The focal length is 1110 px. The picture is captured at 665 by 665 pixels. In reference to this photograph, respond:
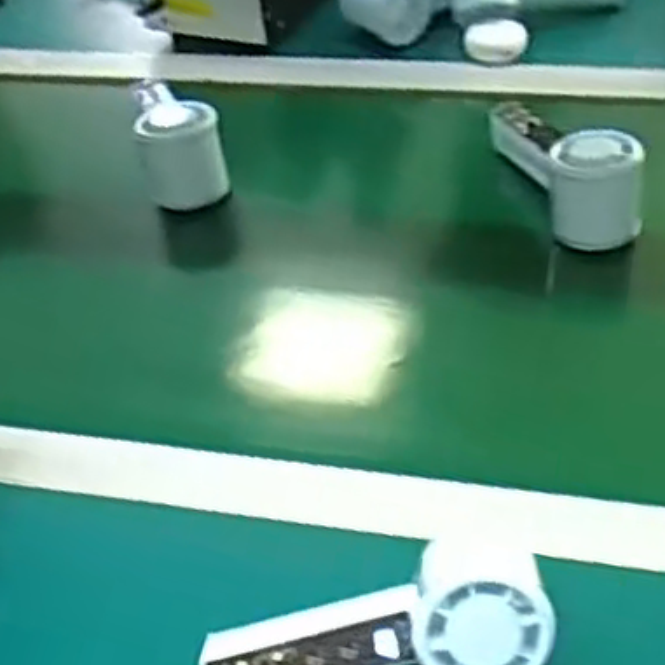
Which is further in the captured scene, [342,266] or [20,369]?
[20,369]

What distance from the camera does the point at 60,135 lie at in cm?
176.7

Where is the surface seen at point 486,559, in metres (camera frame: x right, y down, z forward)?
(0.069, 0.101, 0.489)

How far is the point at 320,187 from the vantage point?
112.4 centimetres

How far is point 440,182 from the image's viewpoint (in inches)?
50.12

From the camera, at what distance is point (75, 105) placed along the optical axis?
174.8cm

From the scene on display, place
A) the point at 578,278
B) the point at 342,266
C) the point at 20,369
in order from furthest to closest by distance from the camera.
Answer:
the point at 20,369 → the point at 342,266 → the point at 578,278

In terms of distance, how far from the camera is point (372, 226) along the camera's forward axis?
124.6 centimetres

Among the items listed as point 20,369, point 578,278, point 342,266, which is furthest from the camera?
point 20,369

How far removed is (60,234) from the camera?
1800mm

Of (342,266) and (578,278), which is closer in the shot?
(578,278)

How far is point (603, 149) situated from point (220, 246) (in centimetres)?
29.6

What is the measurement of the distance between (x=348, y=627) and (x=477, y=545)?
0.073m

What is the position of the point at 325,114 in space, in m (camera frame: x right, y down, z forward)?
(-0.006, -0.200, 1.046)

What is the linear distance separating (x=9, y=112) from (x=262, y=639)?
1.455 m

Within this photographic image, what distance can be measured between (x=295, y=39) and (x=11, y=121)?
92.6 centimetres

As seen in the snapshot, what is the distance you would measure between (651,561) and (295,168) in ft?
2.192

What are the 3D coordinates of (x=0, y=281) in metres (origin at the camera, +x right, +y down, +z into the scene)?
(-0.532, -0.079, 1.833)

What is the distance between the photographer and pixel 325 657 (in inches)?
18.70

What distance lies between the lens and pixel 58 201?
1.796 meters

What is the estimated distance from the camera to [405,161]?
1191mm

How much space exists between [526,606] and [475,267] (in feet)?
3.188
